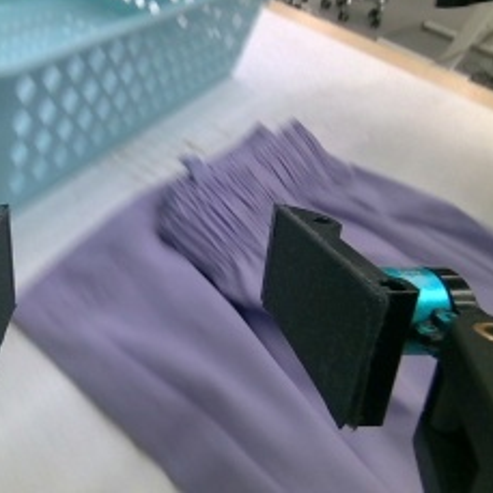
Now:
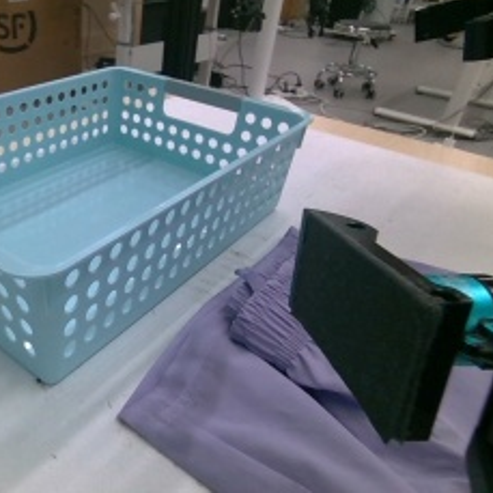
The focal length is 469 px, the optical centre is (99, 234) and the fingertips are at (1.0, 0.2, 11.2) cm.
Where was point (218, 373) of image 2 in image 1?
[134, 272]
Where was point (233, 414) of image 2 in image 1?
[142, 321]
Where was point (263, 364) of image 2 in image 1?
[189, 268]
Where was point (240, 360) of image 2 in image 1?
[163, 260]
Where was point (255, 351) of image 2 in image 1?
[182, 252]
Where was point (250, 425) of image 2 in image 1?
[159, 336]
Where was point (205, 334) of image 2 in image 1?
[128, 226]
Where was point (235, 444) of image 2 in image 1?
[136, 356]
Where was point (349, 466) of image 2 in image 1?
[262, 394]
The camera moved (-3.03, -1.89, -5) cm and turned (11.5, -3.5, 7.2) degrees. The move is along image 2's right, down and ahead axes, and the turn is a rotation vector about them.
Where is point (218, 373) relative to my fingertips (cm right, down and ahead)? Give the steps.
Match in image 1: (134, 272)
Lens distortion: small
Corrected for the turn = (134, 272) rotated by (-11.5, 3.5, -7.2) degrees = (176, 363)
Shift in x = 176 − 218 = -42 px
Pixels from centre = 176 − 99 = 77 px
Depth = (focal length × move right − pixels from centre × move ahead) ÷ shift = (469 × (-3.03) − 77 × (-5)) ÷ (-42) = (-1421.07 − (-385)) ÷ (-42) = -1036.07 ÷ (-42) = 24.7 cm
Right of the camera = (x − centre x) × depth ÷ focal length = (218 − 99) × 24.7 ÷ 469 = 6.3 cm
Down from the camera = (y − centre y) × depth ÷ focal length = (373 − 234) × 24.7 ÷ 469 = 7.3 cm
From the fingertips = (right, down, depth) − fingertips = (6.3, 7.3, 24.7) − (1.0, 0.2, 11.2) = (5.3, 7.1, 13.5) cm
Is that point where the fingertips would close? no
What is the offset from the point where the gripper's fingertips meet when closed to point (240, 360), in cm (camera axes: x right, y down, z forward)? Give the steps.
Match in image 1: (163, 260)
Lens distortion: small
Corrected for the turn = (163, 260) rotated by (-11.5, 3.5, -7.2) degrees = (204, 347)
Shift in x = 204 − 240 = -36 px
Pixels from centre = 204 − 99 = 105 px
Depth = (focal length × move right − pixels from centre × move ahead) ÷ shift = (469 × (-3.03) − 105 × (-5)) ÷ (-36) = (-1421.07 − (-525)) ÷ (-36) = -896.07 ÷ (-36) = 24.9 cm
Right of the camera = (x − centre x) × depth ÷ focal length = (240 − 99) × 24.9 ÷ 469 = 7.5 cm
Down from the camera = (y − centre y) × depth ÷ focal length = (360 − 234) × 24.9 ÷ 469 = 6.7 cm
From the fingertips = (right, down, depth) − fingertips = (7.5, 6.7, 24.9) − (1.0, 0.2, 11.2) = (6.5, 6.5, 13.7) cm
Is that point where the fingertips would close? no
